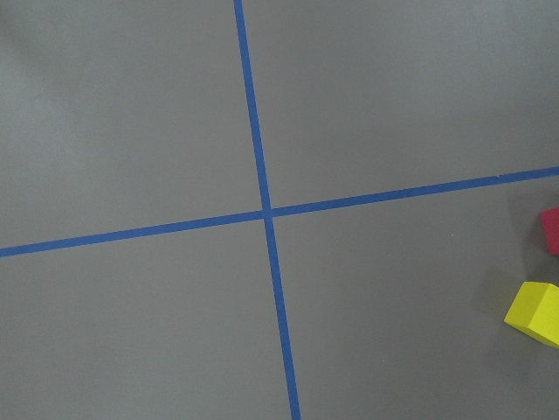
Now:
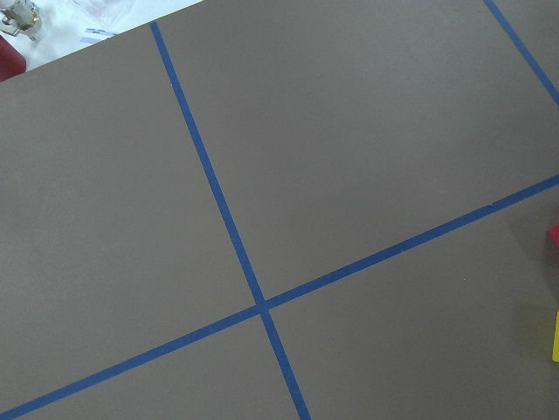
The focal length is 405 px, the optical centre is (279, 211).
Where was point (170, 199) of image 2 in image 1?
[206, 95]
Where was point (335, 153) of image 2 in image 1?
[370, 91]
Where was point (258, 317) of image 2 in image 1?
[262, 221]
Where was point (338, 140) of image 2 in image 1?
[376, 79]
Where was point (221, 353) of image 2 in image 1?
[222, 243]
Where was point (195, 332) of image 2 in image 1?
[203, 219]
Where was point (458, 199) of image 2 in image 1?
[469, 163]
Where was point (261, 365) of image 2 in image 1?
[254, 261]
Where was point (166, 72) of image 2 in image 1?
out of view
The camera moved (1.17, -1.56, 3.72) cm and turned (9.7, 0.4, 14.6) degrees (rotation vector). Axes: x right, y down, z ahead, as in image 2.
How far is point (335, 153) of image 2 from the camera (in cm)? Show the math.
Same point in image 1: (370, 91)
Lens distortion: small
Without the rotation = (370, 91) rotated by (-9.7, -0.4, -14.6) degrees = (340, 144)
Disparity in y = 144 - 153 = -9 px, too small to triangulate
Depth ≈ 47.0 cm
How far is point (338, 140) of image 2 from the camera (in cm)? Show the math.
Same point in image 1: (376, 79)
Lens distortion: small
Without the rotation = (376, 79) rotated by (-9.7, -0.4, -14.6) degrees = (343, 132)
Disparity in y = 132 - 140 = -8 px, too small to triangulate
Depth ≈ 47.4 cm
